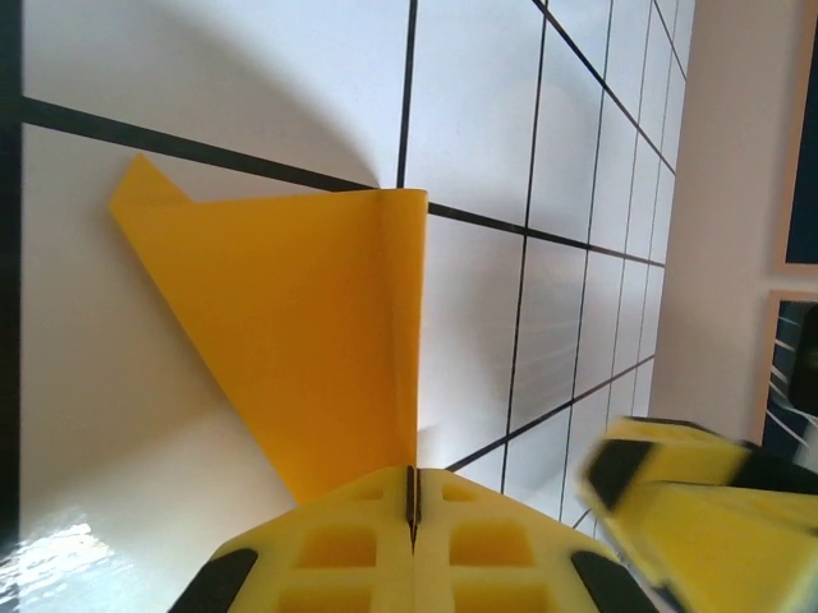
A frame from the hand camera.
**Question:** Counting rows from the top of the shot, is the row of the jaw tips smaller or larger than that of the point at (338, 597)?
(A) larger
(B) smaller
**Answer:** B

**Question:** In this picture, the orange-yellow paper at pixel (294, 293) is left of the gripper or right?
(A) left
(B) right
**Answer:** A

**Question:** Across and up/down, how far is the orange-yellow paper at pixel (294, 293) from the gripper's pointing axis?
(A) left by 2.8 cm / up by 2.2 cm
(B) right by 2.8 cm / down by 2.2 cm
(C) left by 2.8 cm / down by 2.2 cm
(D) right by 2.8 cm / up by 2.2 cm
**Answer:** A

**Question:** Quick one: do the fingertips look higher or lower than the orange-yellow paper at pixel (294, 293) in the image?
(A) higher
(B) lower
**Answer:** B

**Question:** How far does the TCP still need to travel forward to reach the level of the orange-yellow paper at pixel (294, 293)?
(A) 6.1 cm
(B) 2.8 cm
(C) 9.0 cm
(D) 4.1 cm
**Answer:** D

